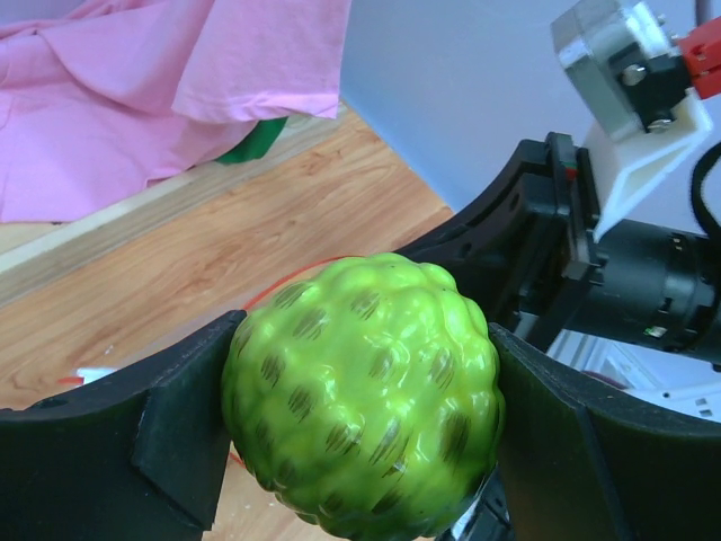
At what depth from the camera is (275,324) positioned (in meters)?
0.113

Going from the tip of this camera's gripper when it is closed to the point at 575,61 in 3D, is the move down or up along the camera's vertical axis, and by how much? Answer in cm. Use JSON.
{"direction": "up", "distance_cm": 8.7}

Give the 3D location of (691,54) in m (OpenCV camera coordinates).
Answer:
(0.094, -0.064, 0.126)

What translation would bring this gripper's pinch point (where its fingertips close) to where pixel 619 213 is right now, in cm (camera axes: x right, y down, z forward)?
(9.4, -4.1, 1.3)

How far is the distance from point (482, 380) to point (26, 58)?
1.927 feet

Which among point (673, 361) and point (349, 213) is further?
point (673, 361)

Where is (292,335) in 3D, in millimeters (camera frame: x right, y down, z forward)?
(-18, 15, 108)

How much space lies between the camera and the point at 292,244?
55.4cm

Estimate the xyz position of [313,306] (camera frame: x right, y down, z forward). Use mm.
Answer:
(-14, 8, 112)

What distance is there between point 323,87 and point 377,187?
329 millimetres

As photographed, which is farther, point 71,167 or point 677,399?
point 71,167

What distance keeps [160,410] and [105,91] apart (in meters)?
0.525

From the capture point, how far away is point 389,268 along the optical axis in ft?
0.403

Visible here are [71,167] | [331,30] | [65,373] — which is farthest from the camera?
[71,167]

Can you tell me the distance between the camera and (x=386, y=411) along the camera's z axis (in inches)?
3.78

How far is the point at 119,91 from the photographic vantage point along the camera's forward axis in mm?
481

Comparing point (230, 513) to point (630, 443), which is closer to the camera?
point (630, 443)

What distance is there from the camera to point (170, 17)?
413 millimetres

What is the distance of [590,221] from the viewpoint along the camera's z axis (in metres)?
0.161

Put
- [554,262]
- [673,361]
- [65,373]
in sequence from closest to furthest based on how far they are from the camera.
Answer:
[554,262], [65,373], [673,361]

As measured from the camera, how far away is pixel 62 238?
0.383m

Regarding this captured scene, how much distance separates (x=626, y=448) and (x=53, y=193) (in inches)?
21.02

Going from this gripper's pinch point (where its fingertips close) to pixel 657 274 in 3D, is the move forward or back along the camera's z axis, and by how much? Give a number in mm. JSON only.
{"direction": "forward", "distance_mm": 31}

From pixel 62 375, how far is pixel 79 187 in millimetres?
202

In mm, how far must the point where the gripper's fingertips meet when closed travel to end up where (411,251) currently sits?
88

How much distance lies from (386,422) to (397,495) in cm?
1.6

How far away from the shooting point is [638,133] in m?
0.148
